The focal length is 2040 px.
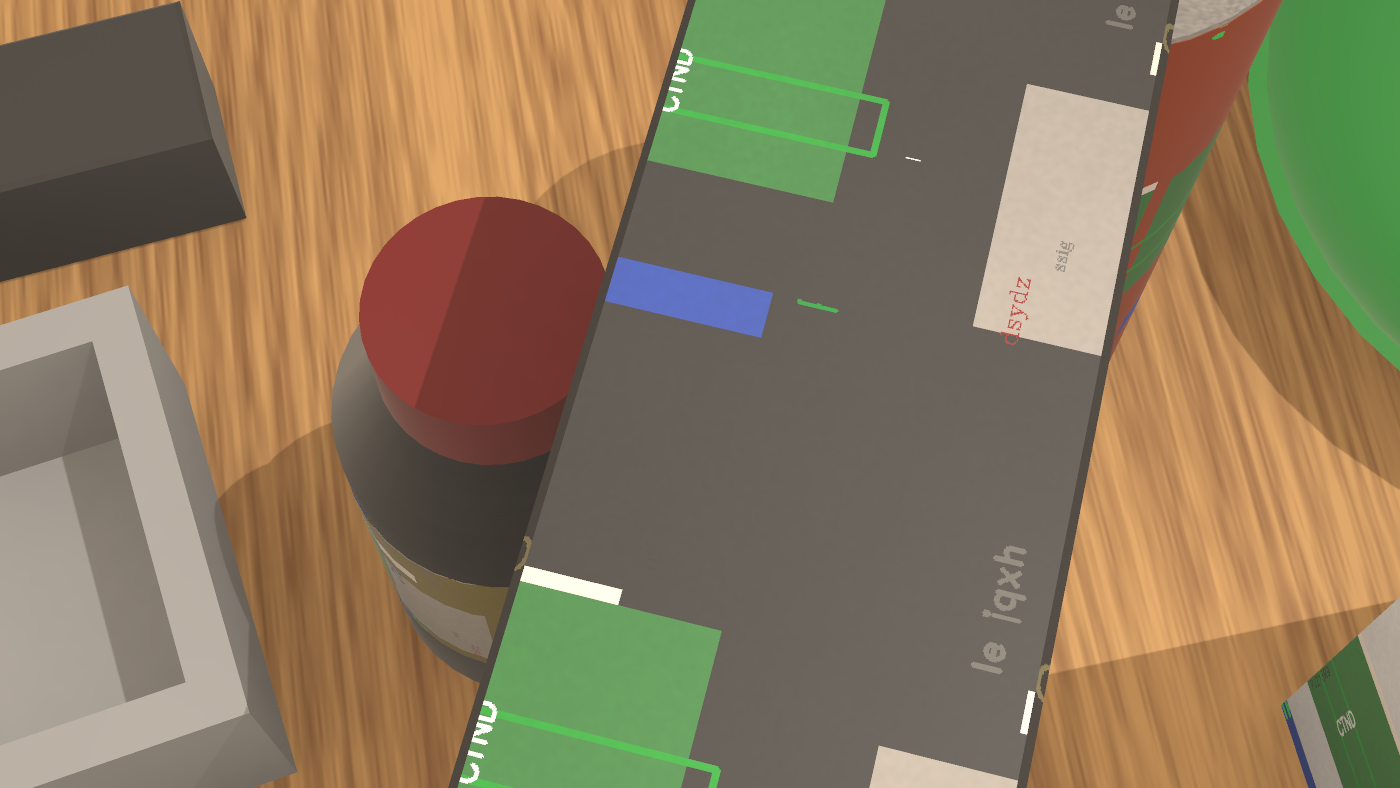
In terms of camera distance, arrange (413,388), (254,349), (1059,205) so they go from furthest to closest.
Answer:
(254,349) > (413,388) > (1059,205)

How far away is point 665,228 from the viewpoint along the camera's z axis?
0.167 metres

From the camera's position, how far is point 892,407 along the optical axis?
16.1 cm

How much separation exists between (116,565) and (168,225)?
60 millimetres

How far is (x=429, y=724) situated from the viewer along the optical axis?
317mm

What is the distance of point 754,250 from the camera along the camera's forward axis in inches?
6.54

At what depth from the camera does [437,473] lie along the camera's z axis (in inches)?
9.91

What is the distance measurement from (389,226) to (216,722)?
0.104 meters

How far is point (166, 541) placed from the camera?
289mm

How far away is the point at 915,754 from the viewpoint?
5.91 inches

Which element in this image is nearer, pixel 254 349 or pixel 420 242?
pixel 420 242

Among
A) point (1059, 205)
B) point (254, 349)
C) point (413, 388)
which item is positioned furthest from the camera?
point (254, 349)

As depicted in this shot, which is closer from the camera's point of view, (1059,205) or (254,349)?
(1059,205)

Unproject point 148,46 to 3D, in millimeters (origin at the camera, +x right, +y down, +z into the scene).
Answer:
(-89, -56, 331)

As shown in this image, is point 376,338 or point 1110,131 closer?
point 1110,131

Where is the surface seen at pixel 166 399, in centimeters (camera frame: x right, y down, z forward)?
(-8.0, 0.1, 30.5)

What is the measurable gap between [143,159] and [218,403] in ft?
0.138

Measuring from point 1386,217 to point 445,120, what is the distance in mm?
163

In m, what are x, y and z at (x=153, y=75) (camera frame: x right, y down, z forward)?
(-0.088, -0.051, 0.329)

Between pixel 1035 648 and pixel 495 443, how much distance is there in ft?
0.336

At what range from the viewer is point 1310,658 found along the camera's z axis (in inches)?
12.70

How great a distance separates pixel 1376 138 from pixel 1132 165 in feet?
0.663

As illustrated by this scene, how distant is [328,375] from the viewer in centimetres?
34.0
